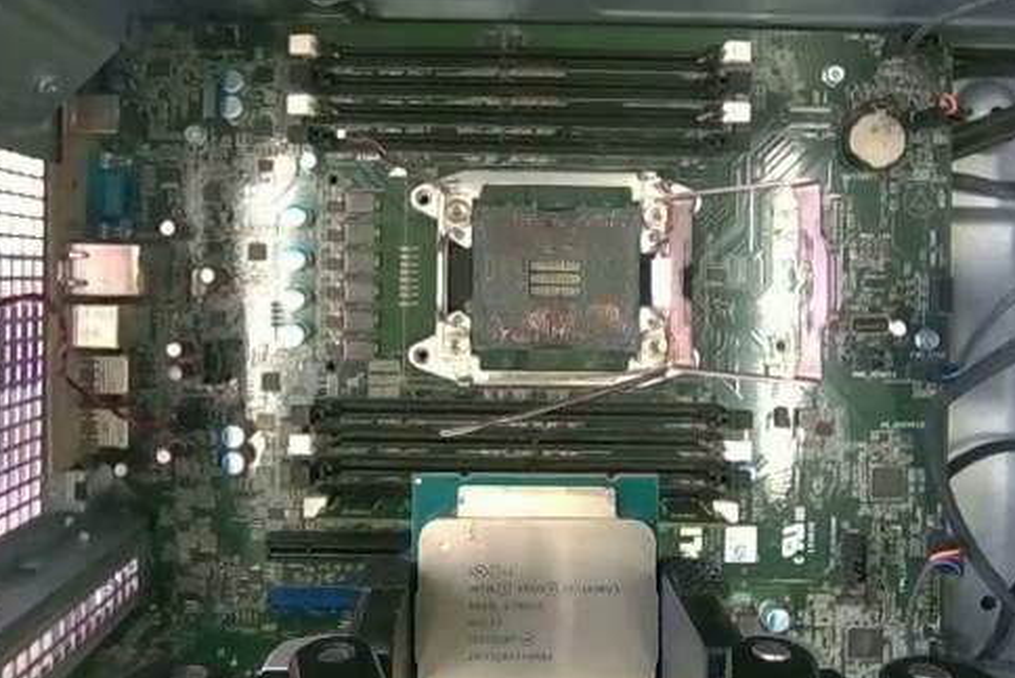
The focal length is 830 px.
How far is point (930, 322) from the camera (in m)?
0.299
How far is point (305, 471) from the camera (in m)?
0.278
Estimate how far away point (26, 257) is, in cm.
24.9
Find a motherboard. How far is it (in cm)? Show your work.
Location: (384, 255)
Edges: (74, 346), (944, 354)
Apparent size = sqrt((944 - 74)^2 + (354 - 346)^2) = 870 px
True size ≈ 30.1 cm
Distance from the camera = focal length * true size / apparent size = 830 * 30.1 / 870 = 28.7 cm
